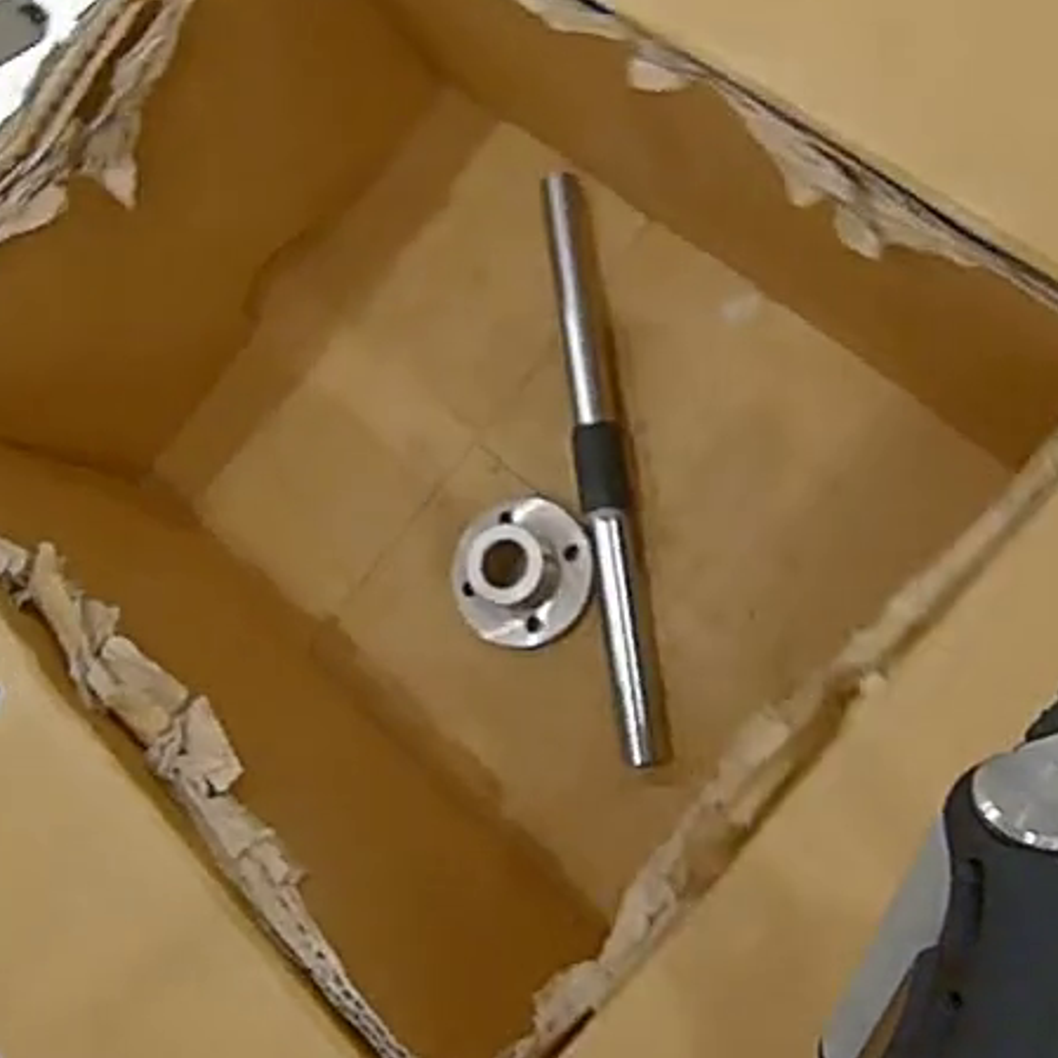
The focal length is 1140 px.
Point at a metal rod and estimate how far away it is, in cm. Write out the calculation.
Pixel: (592, 411)
Endpoints: (561, 170), (642, 768)
Apparent size = sqrt((642 - 561)^2 + (768 - 170)^2) = 603 px
Actual size: about 22.4 cm
Depth = focal length * actual size / apparent size = 1140 * 22.4 / 603 = 42.3 cm
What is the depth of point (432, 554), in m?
0.451
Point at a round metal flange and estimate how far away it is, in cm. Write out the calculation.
Pixel: (519, 566)
Endpoints: (521, 498), (521, 649)
Apparent size = 649 - 498 = 151 px
Actual size: about 5.6 cm
Depth = focal length * actual size / apparent size = 1140 * 5.6 / 151 = 42.3 cm
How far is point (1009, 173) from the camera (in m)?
0.235
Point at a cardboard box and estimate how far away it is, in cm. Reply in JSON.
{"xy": [939, 48], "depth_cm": 24.6}
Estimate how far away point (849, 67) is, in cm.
25.3
